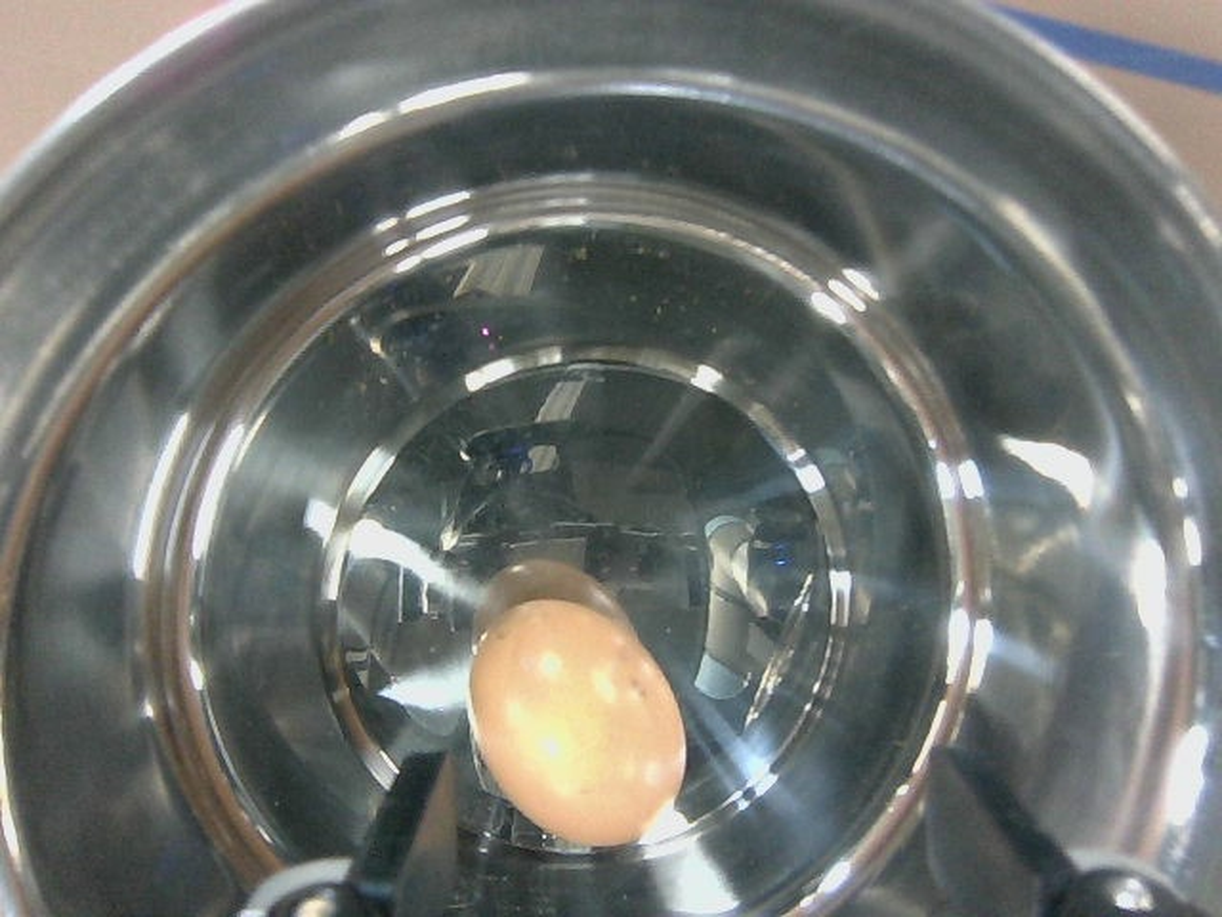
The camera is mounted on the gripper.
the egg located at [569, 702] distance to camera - 0.19 m
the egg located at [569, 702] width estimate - 0.04 m
